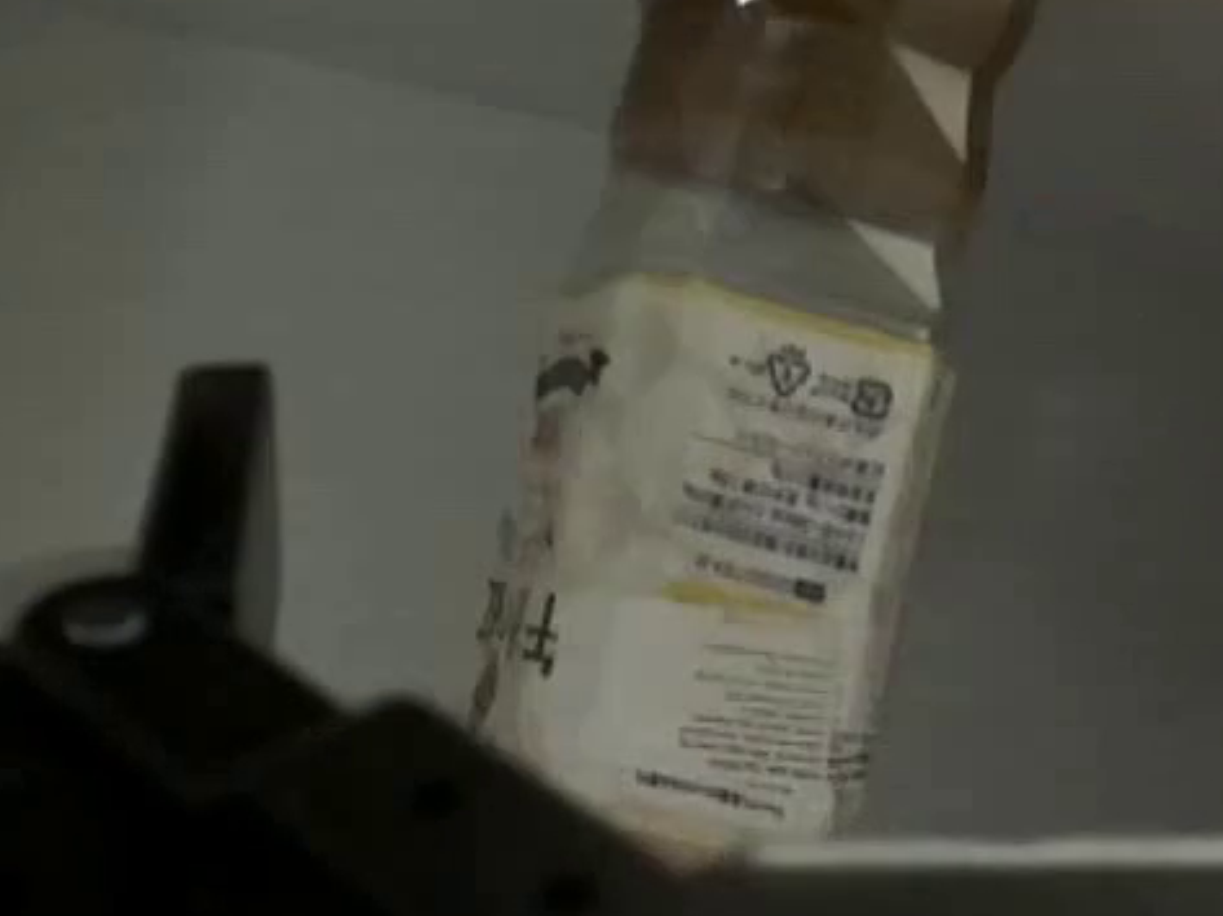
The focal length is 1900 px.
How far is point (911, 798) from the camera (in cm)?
57.3
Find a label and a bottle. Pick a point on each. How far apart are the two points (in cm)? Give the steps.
Label: pixel (694, 583), depth ≈ 29.5 cm
Bottle: pixel (738, 397), depth ≈ 29.9 cm
Gap across the image ≈ 3.0 cm
Depth gap = 29.9 − 29.5 = 0.4 cm
Distance = √(gap across the image² + depth gap²) = √(3.0² + 0.4²) = 3.0 cm
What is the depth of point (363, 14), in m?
0.51
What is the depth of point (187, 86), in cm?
58.3
